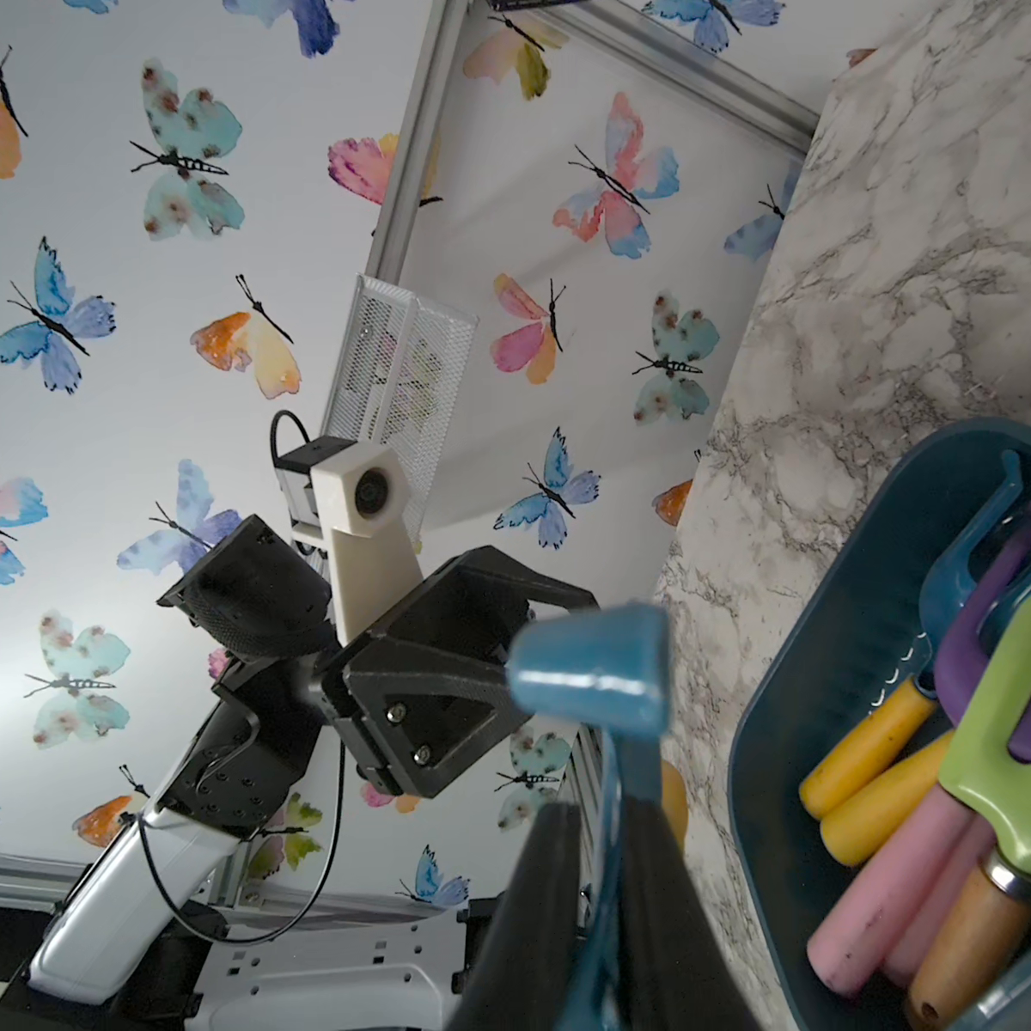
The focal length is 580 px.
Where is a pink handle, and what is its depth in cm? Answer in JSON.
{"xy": [874, 911], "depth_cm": 25.2}
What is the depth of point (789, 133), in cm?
64.5
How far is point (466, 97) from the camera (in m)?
0.606
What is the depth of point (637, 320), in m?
0.694
